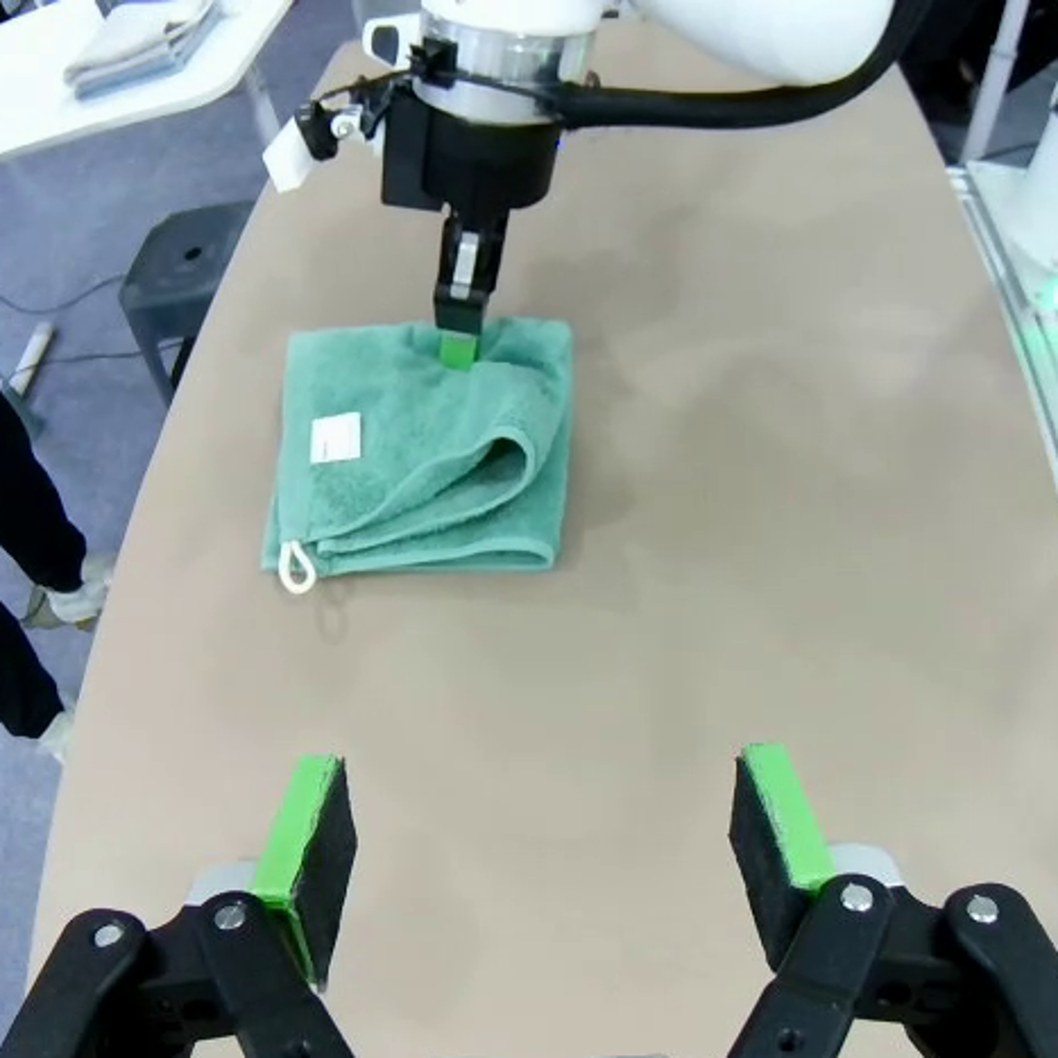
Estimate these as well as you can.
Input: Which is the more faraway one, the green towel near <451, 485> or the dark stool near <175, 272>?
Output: The dark stool.
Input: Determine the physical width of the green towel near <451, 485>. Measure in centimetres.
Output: 18 cm.
